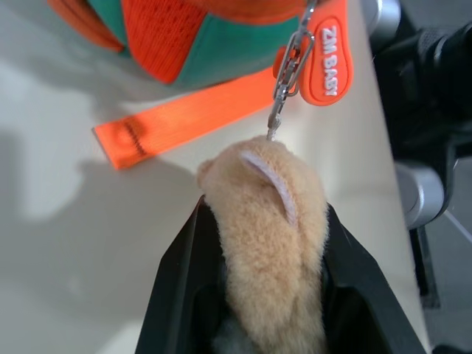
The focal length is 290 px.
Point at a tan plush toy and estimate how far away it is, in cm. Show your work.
Position in the image: (264, 195)
Endpoints: (223, 252), (324, 241)
Size in the image = √((324 - 223)² + (252 - 241)²) = 102 px
Real size ≈ 2.2 cm
Distance = focal length · real size / size in the image = 290 · 2.2 / 102 = 6.3 cm
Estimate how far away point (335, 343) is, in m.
0.062
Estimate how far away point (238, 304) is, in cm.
6.0
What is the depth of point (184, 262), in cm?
6.2
